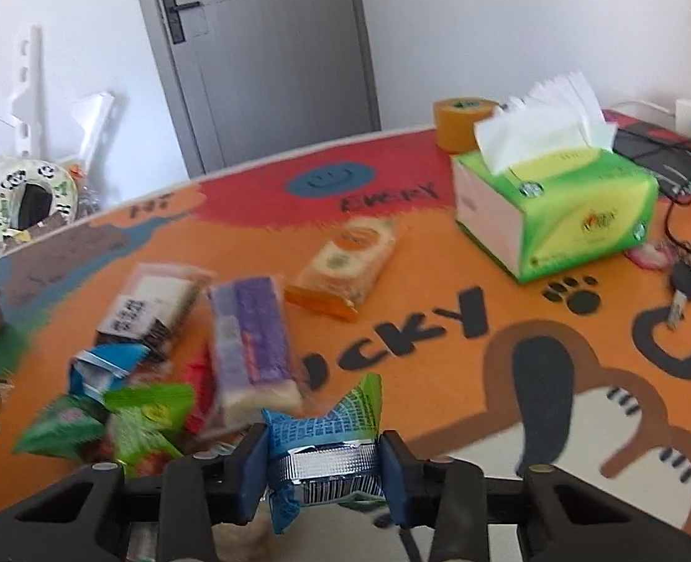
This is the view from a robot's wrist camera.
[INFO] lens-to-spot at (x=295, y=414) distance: 0.22 m
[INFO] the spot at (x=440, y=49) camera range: 1.26 m
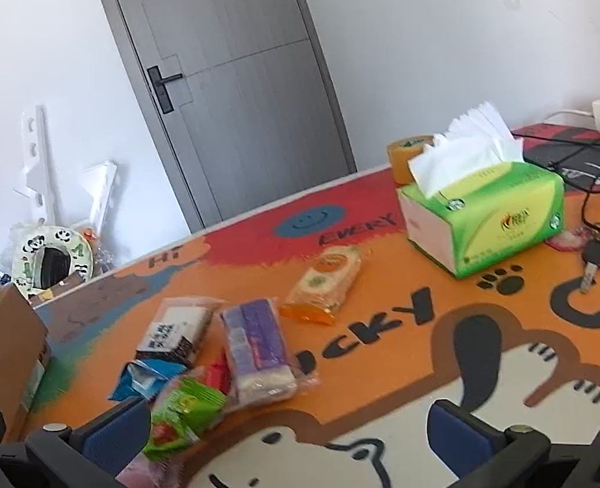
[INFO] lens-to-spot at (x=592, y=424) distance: 0.19 m
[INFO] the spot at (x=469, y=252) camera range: 0.34 m
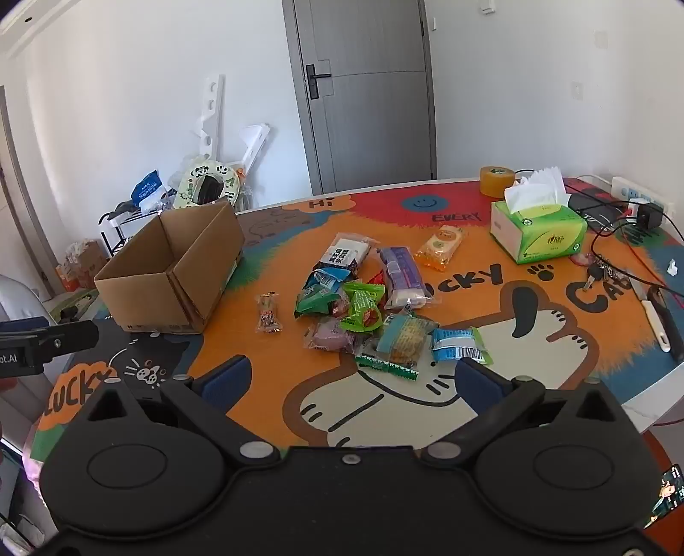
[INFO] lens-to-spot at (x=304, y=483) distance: 0.05 m
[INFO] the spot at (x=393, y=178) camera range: 2.12 m
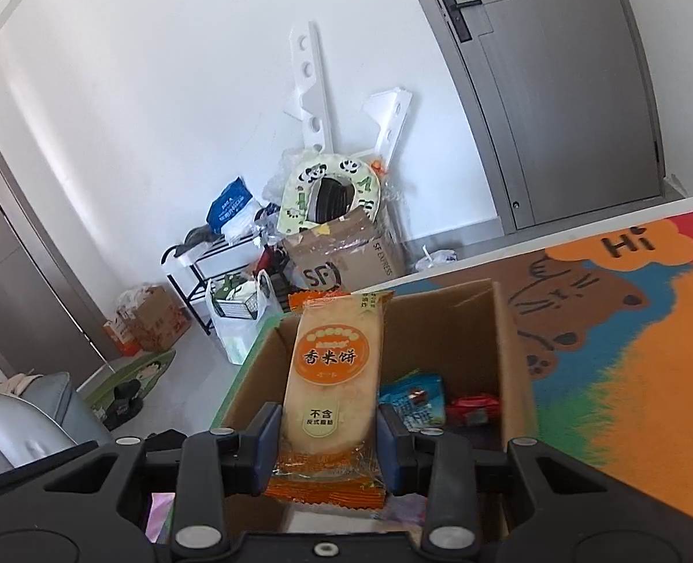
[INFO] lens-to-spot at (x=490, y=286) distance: 0.24 m
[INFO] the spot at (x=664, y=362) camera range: 0.25 m
